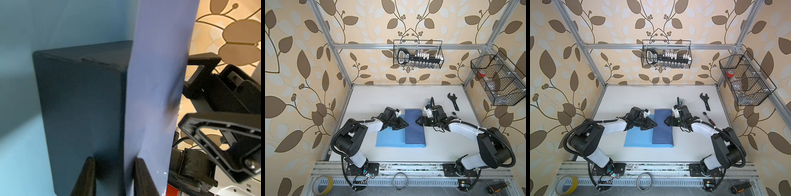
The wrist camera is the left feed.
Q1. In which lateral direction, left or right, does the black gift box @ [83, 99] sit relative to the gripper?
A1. Pretty sure it's left.

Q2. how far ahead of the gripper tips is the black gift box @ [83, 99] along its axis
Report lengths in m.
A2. Roughly 0.009 m.

